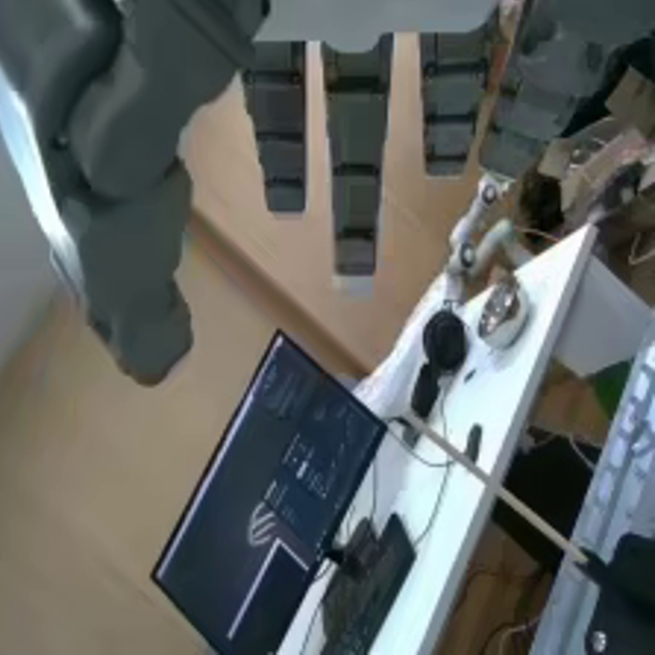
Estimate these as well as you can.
**Which sits further from the lens, the surface at (257, 298) or the surface at (192, 530)?
A: the surface at (257, 298) B: the surface at (192, 530)**
A: the surface at (257, 298)

**depth of the surface at (154, 424)
A: 1.44 meters B: 2.62 meters**
B: 2.62 meters

**How much distance separates the camera from the surface at (409, 230)?
A: 2.79 meters B: 1.45 meters**
A: 2.79 meters

**Identify whichever of the surface at (268, 530) and the surface at (113, 583) lies farther from the camera.
A: the surface at (113, 583) B: the surface at (268, 530)**
A: the surface at (113, 583)

**Distance of the surface at (16, 403) from the lens?
A: 2.55 meters B: 1.26 meters**
A: 2.55 meters

**Measure how far the surface at (113, 583) and the surface at (192, 530) are from each other.
A: 3.21 meters B: 5.17 meters C: 2.00 meters D: 8.32 meters**
C: 2.00 meters

